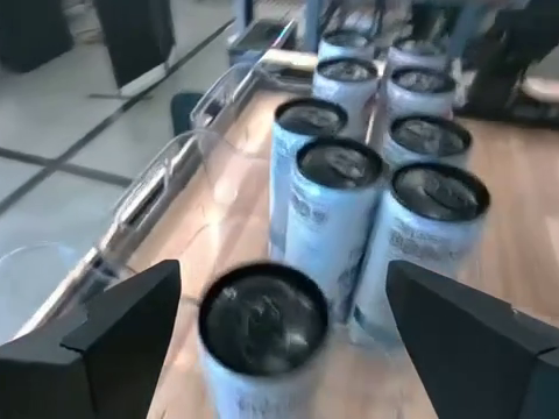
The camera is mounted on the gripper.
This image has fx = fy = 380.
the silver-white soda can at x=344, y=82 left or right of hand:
right
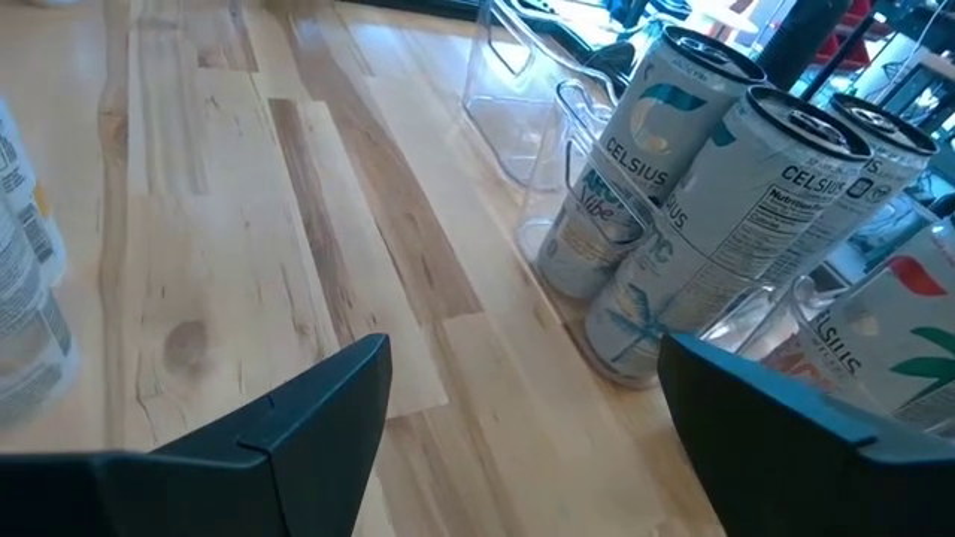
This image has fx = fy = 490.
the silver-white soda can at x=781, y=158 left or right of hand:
right
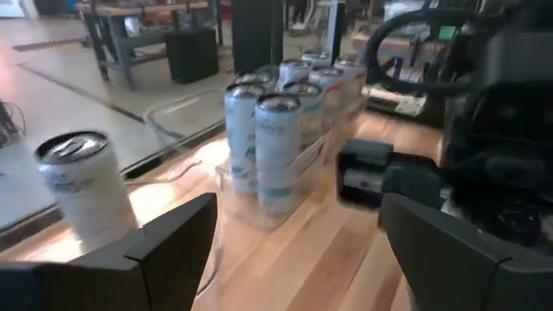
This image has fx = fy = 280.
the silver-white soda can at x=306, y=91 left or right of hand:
right
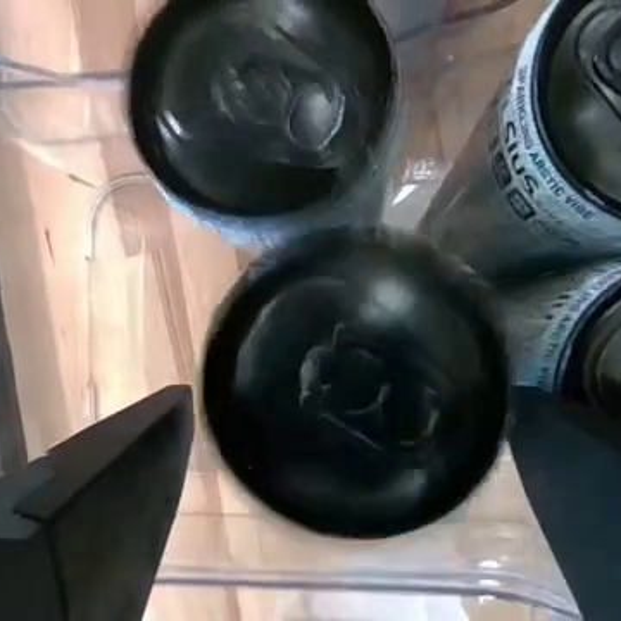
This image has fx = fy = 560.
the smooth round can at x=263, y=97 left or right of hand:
left
